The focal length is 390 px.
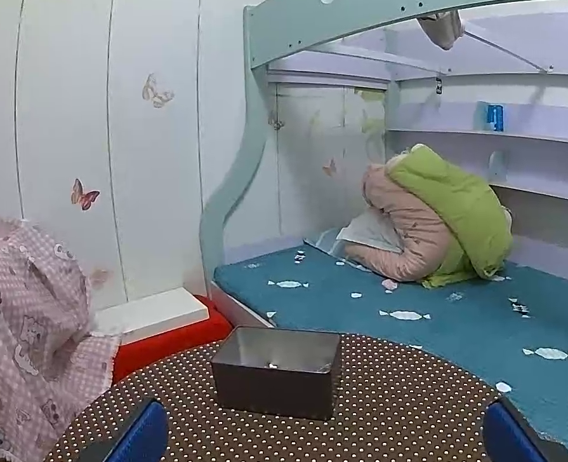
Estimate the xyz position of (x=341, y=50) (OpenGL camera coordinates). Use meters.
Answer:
(0.218, 0.755, -1.494)

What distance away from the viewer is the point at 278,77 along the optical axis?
5.928ft

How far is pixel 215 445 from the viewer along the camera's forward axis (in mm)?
382

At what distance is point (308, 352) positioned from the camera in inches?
17.52

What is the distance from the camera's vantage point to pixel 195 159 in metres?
1.705

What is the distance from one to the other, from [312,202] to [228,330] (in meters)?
0.856

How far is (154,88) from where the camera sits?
155.0cm

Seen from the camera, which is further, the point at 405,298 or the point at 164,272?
the point at 164,272

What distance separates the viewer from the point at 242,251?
189.6 centimetres

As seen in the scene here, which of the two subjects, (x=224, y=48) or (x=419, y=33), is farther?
(x=419, y=33)

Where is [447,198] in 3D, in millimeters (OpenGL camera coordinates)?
(647, 144, -1471)

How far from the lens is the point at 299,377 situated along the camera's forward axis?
40.6 cm

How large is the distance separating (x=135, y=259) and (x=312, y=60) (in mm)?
1269

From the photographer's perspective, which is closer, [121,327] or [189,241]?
[121,327]

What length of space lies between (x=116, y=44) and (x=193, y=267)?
1.076 meters

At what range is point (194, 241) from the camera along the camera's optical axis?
5.806 feet

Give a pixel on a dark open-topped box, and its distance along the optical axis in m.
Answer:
(275, 372), 0.413 m

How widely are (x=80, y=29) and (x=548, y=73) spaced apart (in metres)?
1.997

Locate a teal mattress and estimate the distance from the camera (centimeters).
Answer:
(484, 323), 115.2 centimeters
